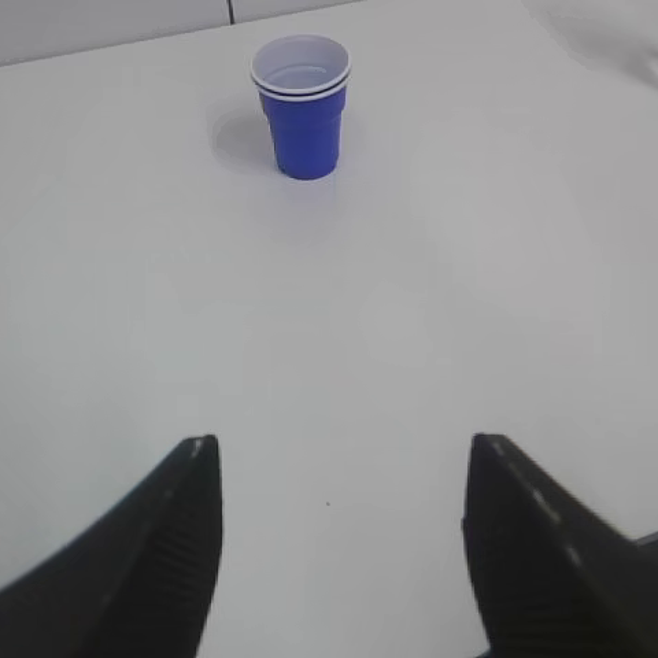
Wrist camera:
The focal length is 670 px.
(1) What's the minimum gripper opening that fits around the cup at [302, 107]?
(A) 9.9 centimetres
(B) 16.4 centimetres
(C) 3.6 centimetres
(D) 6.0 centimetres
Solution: D
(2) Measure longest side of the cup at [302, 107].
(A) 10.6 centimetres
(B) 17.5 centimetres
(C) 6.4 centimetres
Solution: A
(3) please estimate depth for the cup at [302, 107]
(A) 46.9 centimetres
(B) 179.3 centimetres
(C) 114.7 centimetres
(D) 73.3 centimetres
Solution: A
